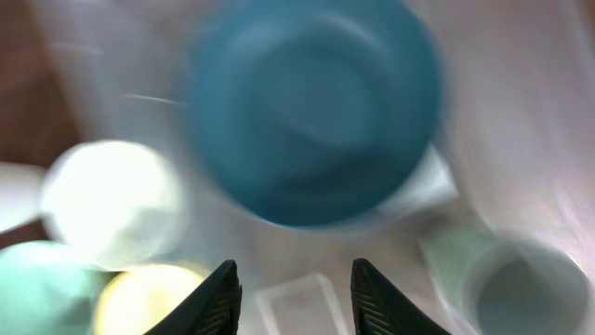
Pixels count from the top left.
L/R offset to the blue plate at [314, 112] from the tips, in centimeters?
1.5 centimeters to the right.

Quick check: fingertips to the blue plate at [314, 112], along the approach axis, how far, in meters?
0.198 meters.

